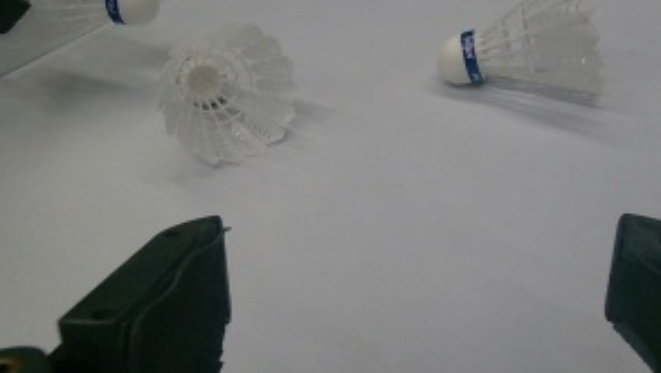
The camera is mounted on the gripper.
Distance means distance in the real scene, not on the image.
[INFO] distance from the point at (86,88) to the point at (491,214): 0.260 m
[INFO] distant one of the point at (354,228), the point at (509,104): the point at (509,104)
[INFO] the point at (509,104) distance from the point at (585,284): 0.109 m
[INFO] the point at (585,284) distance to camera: 0.158 m
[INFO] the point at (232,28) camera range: 0.226 m
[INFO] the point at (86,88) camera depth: 0.319 m
